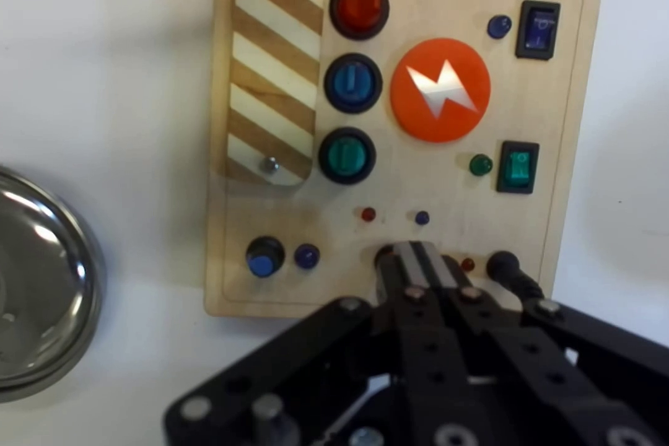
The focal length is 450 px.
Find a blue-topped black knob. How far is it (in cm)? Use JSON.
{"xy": [264, 256], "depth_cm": 17.0}
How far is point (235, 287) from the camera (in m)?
0.188
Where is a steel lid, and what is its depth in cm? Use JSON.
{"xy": [8, 279], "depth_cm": 17.7}
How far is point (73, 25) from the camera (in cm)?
19.4
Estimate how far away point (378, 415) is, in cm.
8.9
